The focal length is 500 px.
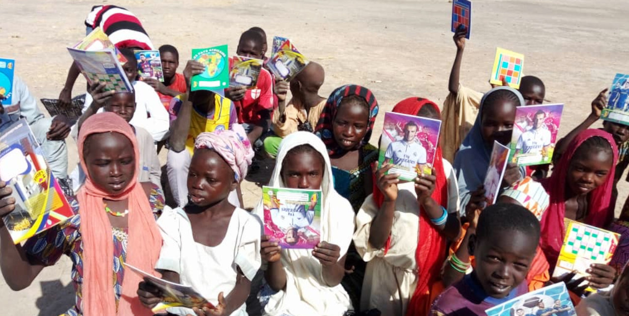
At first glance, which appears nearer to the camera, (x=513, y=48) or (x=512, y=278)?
(x=512, y=278)

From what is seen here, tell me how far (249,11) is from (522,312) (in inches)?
714

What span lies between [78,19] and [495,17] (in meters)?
15.1

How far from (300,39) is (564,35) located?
29.5ft

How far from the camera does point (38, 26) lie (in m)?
14.2

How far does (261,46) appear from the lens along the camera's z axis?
636 cm

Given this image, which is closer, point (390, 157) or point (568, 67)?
point (390, 157)

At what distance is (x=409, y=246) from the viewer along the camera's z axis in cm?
332

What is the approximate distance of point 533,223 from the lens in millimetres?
2514

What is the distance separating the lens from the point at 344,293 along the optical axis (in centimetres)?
339

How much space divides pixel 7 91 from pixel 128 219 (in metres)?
2.17

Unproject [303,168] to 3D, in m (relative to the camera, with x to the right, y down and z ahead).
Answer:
(-0.07, 0.07, 3.23)

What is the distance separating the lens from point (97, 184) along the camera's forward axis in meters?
2.94

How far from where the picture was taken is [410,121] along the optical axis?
3.06 meters

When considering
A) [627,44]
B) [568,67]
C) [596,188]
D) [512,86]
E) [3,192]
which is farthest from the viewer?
[627,44]

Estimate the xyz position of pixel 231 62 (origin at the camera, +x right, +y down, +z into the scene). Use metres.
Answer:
(-0.80, -0.92, 4.87)

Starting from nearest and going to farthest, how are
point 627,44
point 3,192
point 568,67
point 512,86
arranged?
point 3,192 → point 512,86 → point 568,67 → point 627,44

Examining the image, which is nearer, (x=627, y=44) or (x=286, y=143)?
(x=286, y=143)

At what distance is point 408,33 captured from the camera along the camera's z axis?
16078 millimetres

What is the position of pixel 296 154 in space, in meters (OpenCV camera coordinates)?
(-0.12, -0.02, 3.24)

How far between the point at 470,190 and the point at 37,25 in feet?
47.5

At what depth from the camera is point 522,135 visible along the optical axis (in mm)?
3377

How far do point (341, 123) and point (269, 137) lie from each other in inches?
84.6
